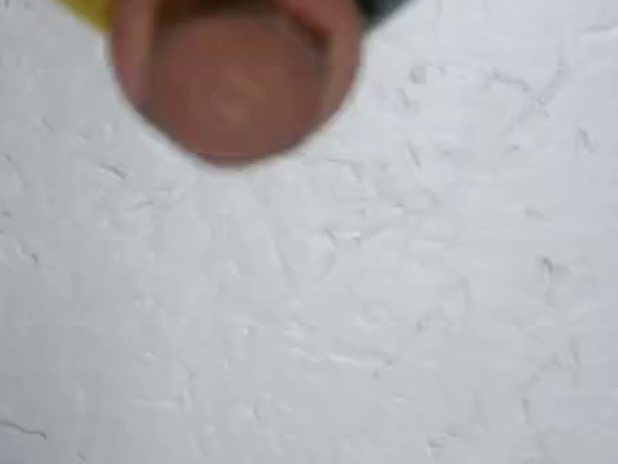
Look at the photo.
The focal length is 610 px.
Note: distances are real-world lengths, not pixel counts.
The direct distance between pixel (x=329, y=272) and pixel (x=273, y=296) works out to 0.029 m.
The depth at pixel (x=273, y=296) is 0.302 m.
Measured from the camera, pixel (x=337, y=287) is 0.302 m away.
